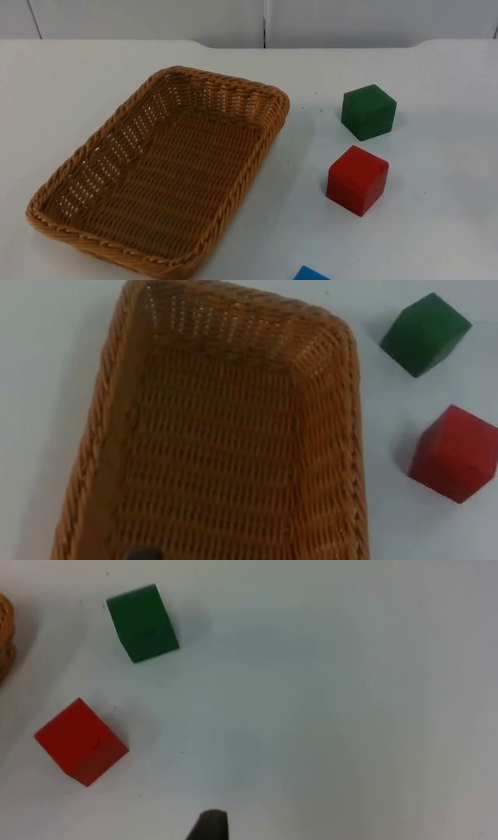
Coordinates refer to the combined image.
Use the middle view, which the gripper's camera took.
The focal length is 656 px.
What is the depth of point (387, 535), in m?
0.515
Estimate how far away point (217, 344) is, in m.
0.563
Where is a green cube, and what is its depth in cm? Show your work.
Pixel: (425, 335)
Edge pixels: (399, 364), (448, 304)
Size in pixels = sqrt((448 - 399)^2 + (364 - 304)^2) = 77 px
Real size ≈ 6.9 cm
Distance = focal length * real size / size in pixels = 656 * 6.9 / 77 = 58.8 cm
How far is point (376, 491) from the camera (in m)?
0.537
